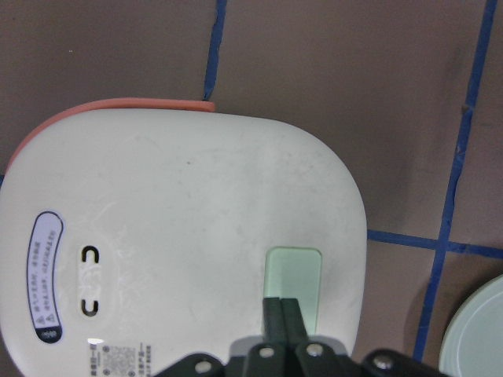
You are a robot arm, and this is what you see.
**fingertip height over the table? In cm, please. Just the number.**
19.4

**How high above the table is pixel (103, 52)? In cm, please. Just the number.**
0.0

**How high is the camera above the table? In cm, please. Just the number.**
34.7

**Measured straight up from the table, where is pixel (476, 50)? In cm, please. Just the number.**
0.0

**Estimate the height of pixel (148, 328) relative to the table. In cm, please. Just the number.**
18.7

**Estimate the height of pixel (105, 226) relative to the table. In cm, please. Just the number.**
18.7

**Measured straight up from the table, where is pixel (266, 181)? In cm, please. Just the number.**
18.4

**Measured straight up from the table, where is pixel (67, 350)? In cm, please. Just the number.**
18.7

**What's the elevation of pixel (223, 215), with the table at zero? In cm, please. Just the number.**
18.5

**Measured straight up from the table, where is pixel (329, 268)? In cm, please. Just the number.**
18.3

